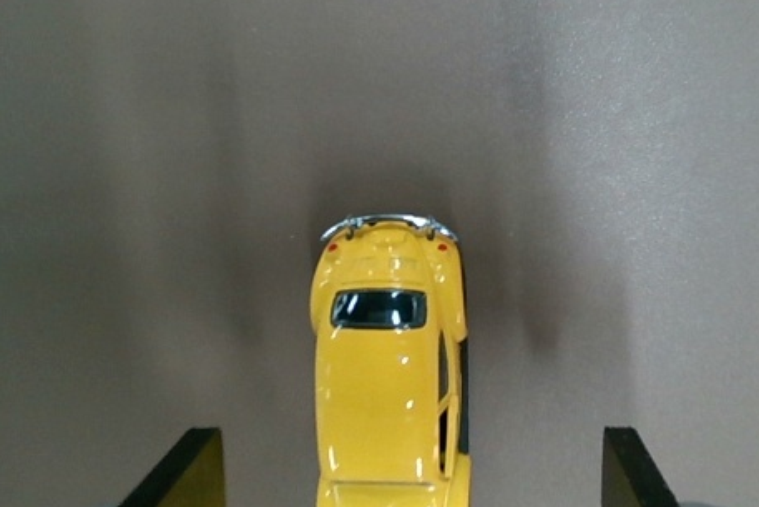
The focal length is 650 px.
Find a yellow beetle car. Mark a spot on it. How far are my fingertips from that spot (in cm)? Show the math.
Where the fingertips would meet: pixel (414, 440), depth ≈ 16.4 cm
Yellow beetle car: pixel (389, 280), depth ≈ 16.6 cm
Ahead = object depth − fingertip depth = 16.6 − 16.4 = 0.2 cm
Right of the fingertips ≈ -0.7 cm
Down from the fingertips ≈ -4.1 cm
Straight-line distance = √(ahead² + right² + down²) = √(0.2² + (-0.7)² + (-4.1)²) = 4.2 cm
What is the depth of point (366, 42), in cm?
19.1
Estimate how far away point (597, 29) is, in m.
0.188
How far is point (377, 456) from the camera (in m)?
0.166
